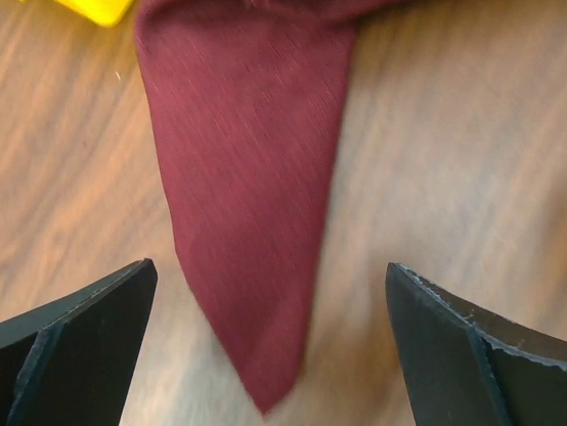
How far off is the spot at (223,103) from whoever took this picture?
[a] 0.05 m
[b] 0.09 m
[c] 0.18 m
[d] 0.35 m
Answer: c
am i right that the spot at (517,12) is further from camera than the spot at (453,331)
[a] Yes
[b] No
Answer: a
please estimate depth for the spot at (347,229)
[a] 0.30 m
[b] 0.11 m
[c] 0.49 m
[d] 0.18 m
Answer: d
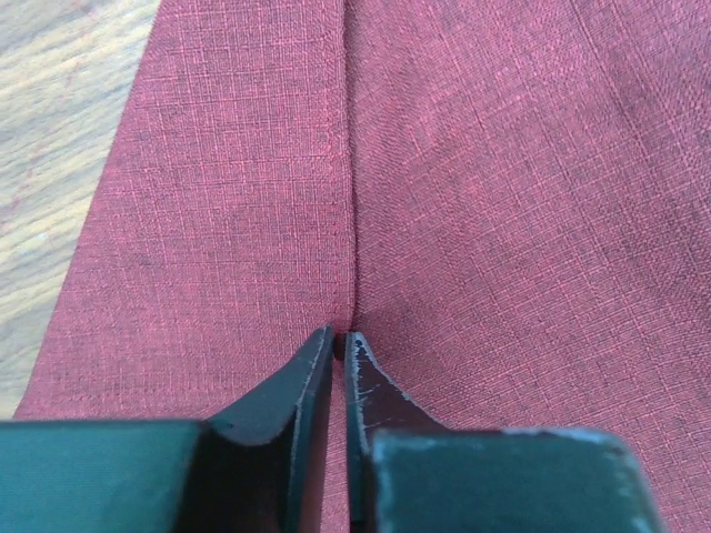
How far off is the spot at (34,274) from whoever took this picture?
[a] 0.18 m
[b] 0.35 m
Answer: a
please estimate depth for the spot at (74,285)
[a] 1.47 m
[b] 0.71 m
[c] 0.17 m
[d] 0.34 m
Answer: c
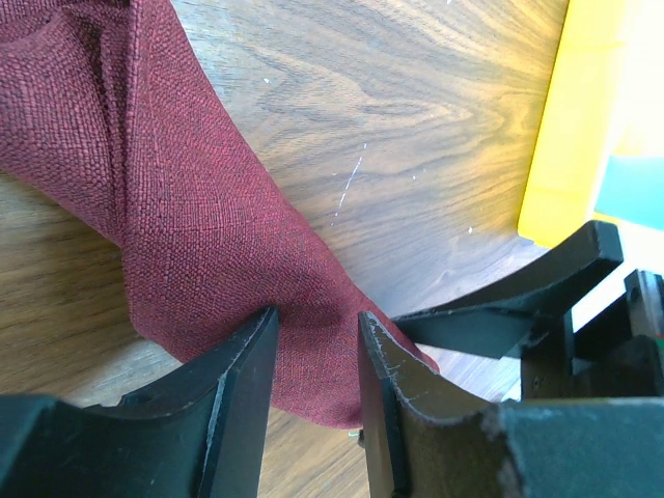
How far off is the spot at (536,101) from whoever took this picture?
[a] 0.35 m
[b] 0.54 m
[c] 0.84 m
[d] 1.28 m
Answer: a
please estimate depth for the spot at (206,72)
[a] 0.29 m
[b] 0.13 m
[c] 0.64 m
Answer: b
